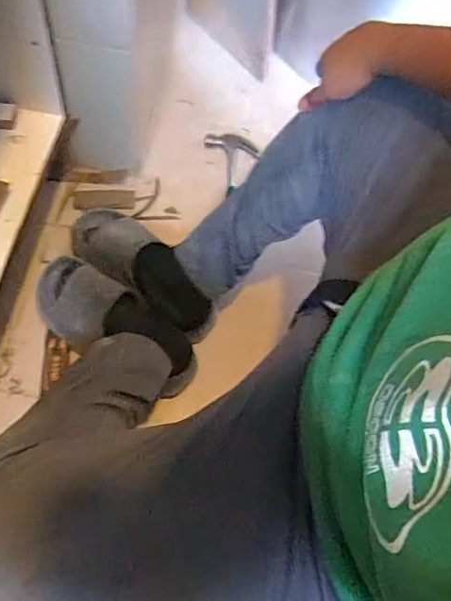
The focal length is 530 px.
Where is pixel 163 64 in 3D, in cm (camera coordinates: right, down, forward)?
(-13.5, -51.3, 111.6)

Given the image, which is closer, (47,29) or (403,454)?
(403,454)

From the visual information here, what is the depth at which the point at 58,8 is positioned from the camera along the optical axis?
0.850 m

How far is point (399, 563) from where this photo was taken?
9.09 inches

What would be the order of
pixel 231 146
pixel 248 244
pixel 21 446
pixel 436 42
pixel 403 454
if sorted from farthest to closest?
pixel 231 146 > pixel 248 244 > pixel 436 42 > pixel 21 446 > pixel 403 454

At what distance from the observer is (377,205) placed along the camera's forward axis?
57.7 cm

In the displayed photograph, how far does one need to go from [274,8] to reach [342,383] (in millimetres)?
930

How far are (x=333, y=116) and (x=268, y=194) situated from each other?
126 mm

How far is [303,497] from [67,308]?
19.54 inches

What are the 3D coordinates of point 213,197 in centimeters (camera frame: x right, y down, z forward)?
(-2.4, -19.7, 99.1)

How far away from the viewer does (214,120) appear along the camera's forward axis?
3.661 ft

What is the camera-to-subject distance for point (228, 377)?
2.916 ft

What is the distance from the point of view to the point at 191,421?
48.6cm

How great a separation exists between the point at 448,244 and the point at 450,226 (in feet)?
0.086

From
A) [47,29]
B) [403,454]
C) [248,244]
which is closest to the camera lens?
[403,454]

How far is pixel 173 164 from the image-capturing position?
3.365ft

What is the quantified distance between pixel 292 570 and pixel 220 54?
1.035 meters

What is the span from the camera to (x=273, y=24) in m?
1.057

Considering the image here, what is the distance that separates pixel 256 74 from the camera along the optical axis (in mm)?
1118

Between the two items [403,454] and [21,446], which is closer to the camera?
[403,454]

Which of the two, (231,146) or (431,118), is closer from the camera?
(431,118)

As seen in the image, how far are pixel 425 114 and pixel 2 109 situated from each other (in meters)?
0.642

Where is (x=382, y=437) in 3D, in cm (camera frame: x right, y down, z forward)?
(7.5, 6.5, 26.3)
